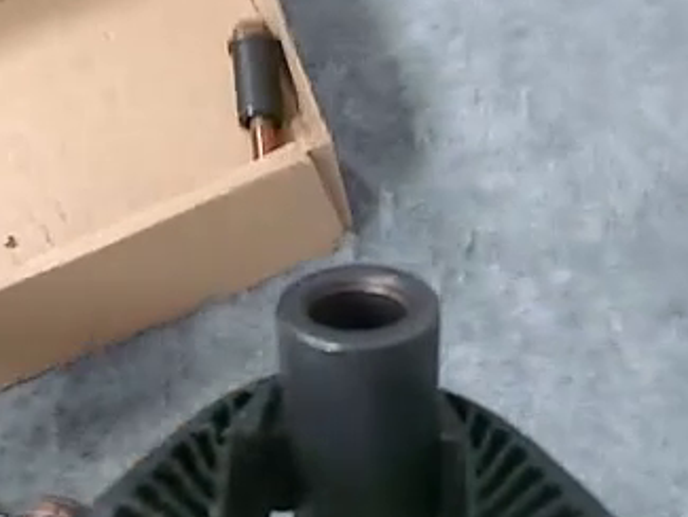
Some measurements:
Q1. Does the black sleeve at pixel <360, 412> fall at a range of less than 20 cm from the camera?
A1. Yes

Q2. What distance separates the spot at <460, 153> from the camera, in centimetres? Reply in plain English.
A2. 34.5 cm, roughly.

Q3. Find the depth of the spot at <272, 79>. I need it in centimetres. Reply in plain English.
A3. 34.7 cm from the camera.

